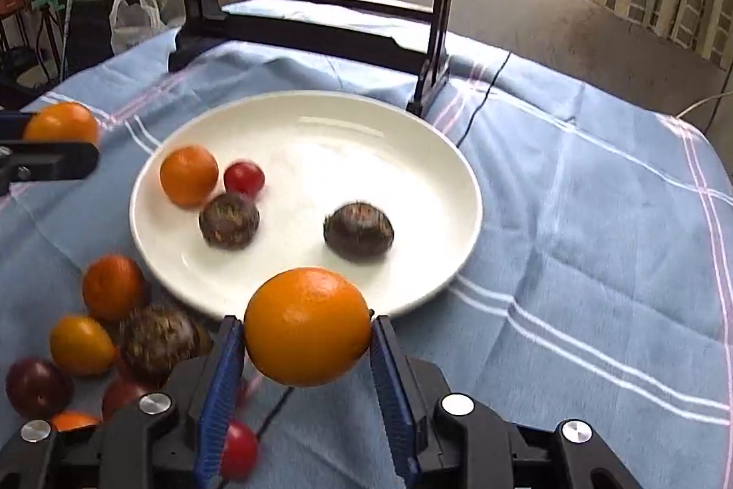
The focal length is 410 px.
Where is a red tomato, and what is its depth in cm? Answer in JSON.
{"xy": [244, 177], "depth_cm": 29.9}
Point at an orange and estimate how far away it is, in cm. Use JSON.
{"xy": [306, 321], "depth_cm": 10.9}
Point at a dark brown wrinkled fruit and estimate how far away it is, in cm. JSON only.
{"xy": [358, 231], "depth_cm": 25.6}
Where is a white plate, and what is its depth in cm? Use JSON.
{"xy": [325, 150], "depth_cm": 36.1}
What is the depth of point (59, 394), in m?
0.187
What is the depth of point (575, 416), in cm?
18.7
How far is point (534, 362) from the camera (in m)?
0.216
